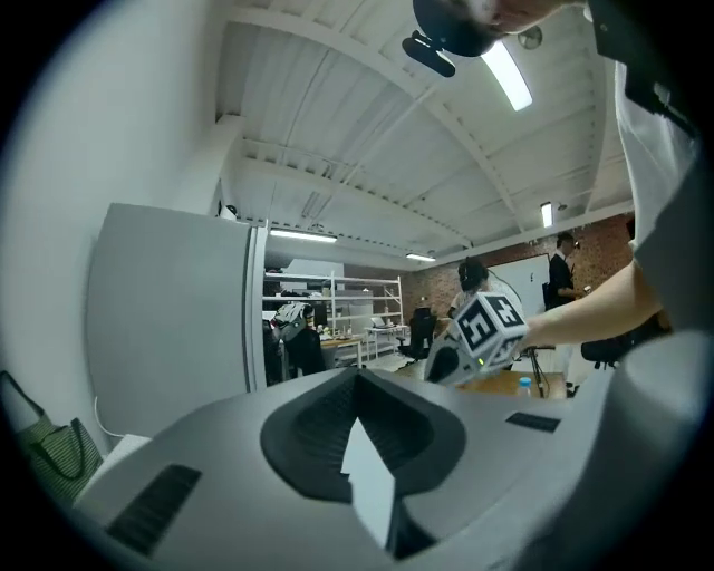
- Along the viewing direction, how far away is the point at (453,251)?
A: 13.12 metres
B: 4.53 metres
C: 7.70 metres
D: 2.66 metres
- B
- From the point at (306,270), how far is the point at (244,183)?
A: 2.69 metres
B: 4.18 metres
- A
- How far off is the point at (326,221) from whoever took this picture?
A: 3.26 metres
B: 14.99 metres
C: 7.00 metres
- A
- At what distance from the camera does the point at (355,149) appear?
A: 1.65 metres
B: 0.21 metres
C: 0.42 metres
D: 0.83 metres
- A
- Camera distance of the point at (340,194)?
A: 1.12 metres
B: 2.24 metres
- B
